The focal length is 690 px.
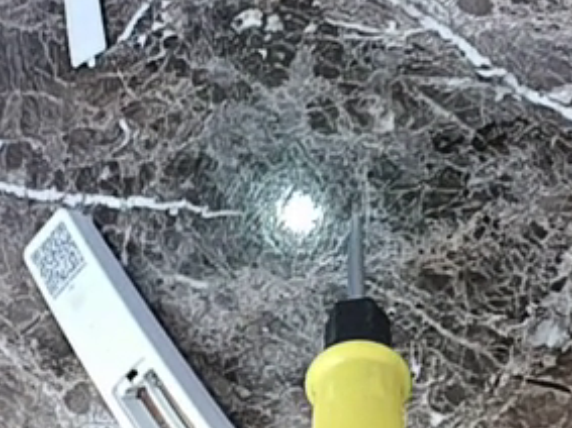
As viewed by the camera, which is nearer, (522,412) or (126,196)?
(522,412)

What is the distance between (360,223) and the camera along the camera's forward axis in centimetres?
28.0

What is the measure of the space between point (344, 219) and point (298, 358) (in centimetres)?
6.0

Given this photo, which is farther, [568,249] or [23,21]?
[23,21]

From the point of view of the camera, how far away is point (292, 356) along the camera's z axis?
27.7 centimetres

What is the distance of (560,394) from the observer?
232 millimetres

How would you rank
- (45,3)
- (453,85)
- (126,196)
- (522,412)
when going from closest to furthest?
(522,412) → (453,85) → (126,196) → (45,3)

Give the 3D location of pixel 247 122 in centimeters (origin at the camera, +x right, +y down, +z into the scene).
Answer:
(-1.8, -4.2, 31.5)

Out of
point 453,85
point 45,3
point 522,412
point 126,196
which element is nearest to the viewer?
point 522,412

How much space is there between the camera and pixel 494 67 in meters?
0.273

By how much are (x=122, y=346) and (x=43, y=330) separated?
2.75 inches

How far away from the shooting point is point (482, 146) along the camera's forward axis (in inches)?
10.53

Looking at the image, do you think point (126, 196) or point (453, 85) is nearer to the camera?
point (453, 85)

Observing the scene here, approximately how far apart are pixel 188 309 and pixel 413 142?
0.121 metres

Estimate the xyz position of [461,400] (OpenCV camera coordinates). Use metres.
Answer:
(0.064, 0.070, 0.246)

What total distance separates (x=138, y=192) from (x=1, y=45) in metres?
0.164

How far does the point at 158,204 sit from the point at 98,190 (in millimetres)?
39

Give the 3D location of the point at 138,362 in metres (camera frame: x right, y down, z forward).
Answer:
(-0.062, 0.062, 0.281)

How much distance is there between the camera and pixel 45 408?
320 mm

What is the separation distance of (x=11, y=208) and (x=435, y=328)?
238 millimetres

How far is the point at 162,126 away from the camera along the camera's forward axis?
1.095 feet

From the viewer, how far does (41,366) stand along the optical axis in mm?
328

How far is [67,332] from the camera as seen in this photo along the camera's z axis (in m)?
0.299
